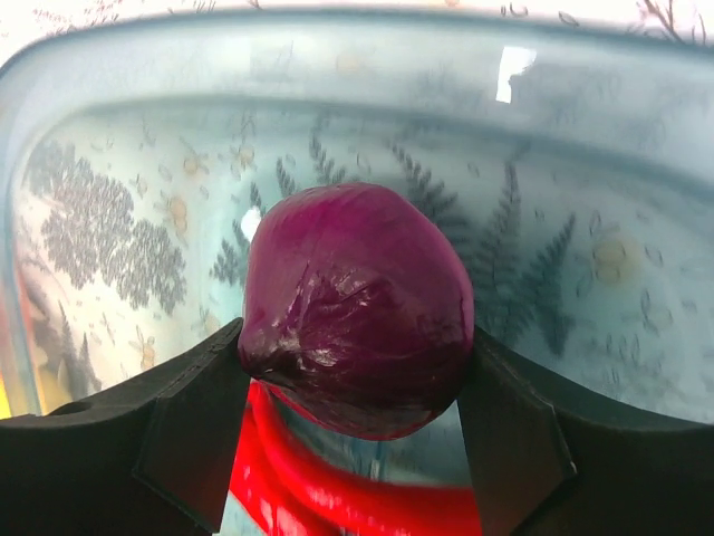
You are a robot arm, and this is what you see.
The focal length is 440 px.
How far off is point 51,151 from whoever took this picture in millimetres? Return JSON.
Answer: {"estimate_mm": 238}
How far off is point 628,140 from whoever took this picture in millimetres? Return JSON.
Answer: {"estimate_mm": 122}
How far off is point 522,241 from whoever took this picture in millimetres? Return JSON.
Answer: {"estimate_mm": 143}
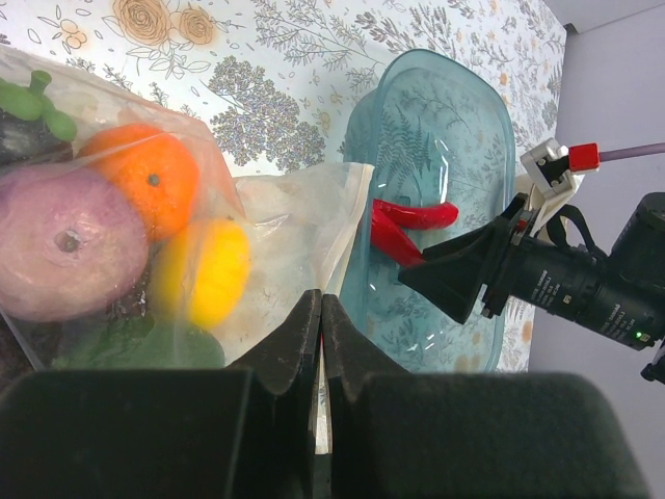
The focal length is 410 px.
How far off is point 46,85 from whoever took this picture in millimetres? Return JSON.
Answer: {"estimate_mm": 244}
How far off is point 85,309 from whoever took this picture in millimetres? Return JSON.
Answer: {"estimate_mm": 211}
How far off is point 113,99 from whoever took this picture in millimetres? Return JSON.
Answer: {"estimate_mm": 273}
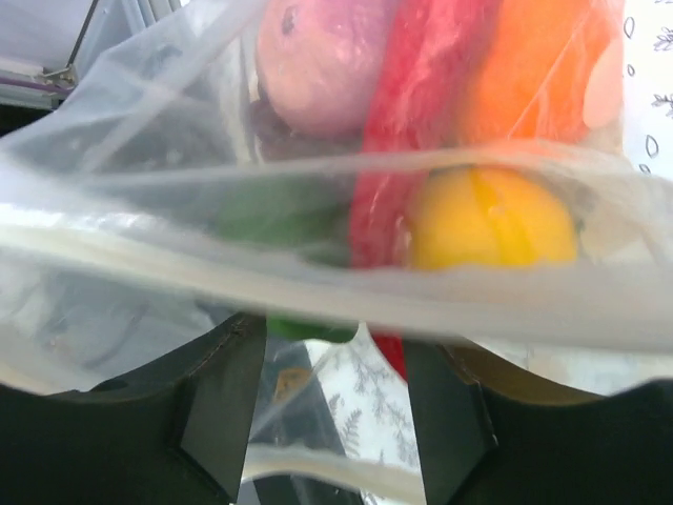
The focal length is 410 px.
How far off is point 130,29 from whoever took this picture in millimetres? Return JSON.
Answer: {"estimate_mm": 457}
How far off is point 357,451 from whoever took this picture in millimetres? Return JSON.
Answer: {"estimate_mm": 286}
How far off is point 442,89 from whoever took this picture in millimetres? Return JSON.
Answer: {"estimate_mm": 131}
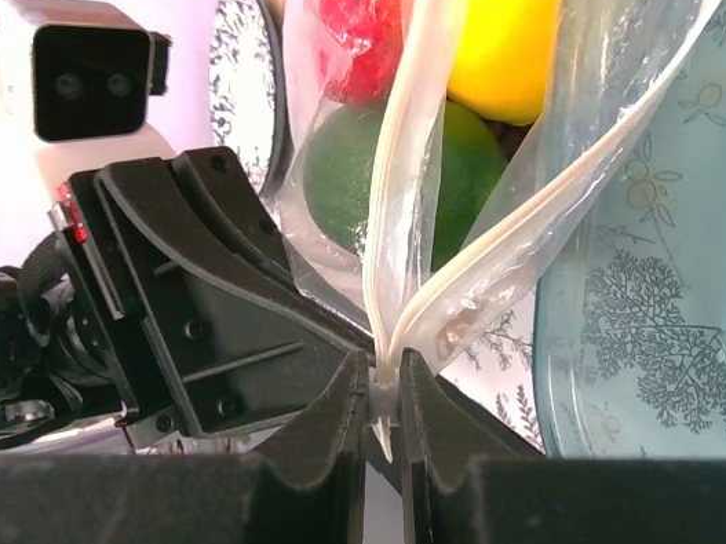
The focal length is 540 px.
How far off is point 223,51 from whoever took this picture in millimetres? Return JSON.
Answer: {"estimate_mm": 616}
How far off is point 57,116 from whoever took this picture in millimetres? Return JSON.
Answer: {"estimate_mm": 198}
How far off is point 232,46 from whoever took this picture in millimetres? Return JSON.
Answer: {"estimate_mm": 599}
